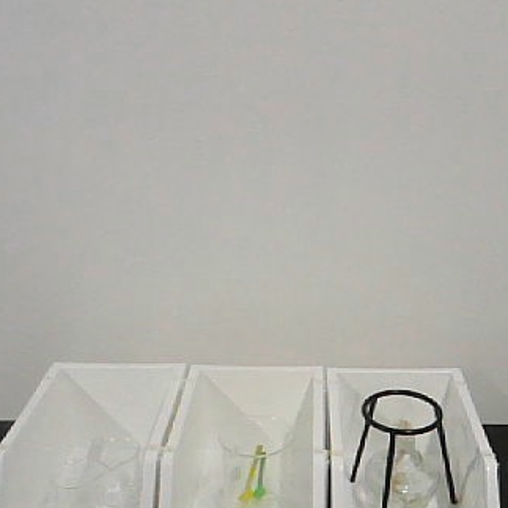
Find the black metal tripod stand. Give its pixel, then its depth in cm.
(414, 392), 88.2 cm
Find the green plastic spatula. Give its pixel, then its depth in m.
(260, 491), 0.830 m
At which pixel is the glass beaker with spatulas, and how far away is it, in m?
(252, 488), 0.819 m
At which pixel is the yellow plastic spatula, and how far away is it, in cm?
(249, 493), 82.3 cm
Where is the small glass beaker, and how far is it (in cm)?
(87, 475), 87.5 cm
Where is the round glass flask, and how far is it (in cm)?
(414, 458), 80.8 cm
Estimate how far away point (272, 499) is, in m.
0.839
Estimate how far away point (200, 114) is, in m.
0.838
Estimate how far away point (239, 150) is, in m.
0.854
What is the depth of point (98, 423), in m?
0.916
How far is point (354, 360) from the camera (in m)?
0.950
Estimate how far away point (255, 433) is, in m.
0.908
